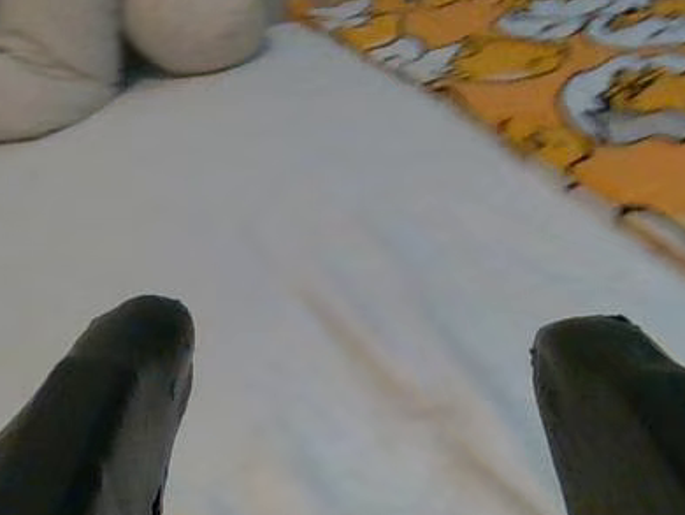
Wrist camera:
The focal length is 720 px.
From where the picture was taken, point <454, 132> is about 0.73 m away.
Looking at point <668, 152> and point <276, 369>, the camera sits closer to point <276, 369>.
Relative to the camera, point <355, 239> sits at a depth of 0.60 m.
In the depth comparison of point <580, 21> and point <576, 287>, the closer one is point <576, 287>.
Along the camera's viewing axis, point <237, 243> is 0.63 m out.
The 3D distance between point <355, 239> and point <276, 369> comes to 0.16 m.
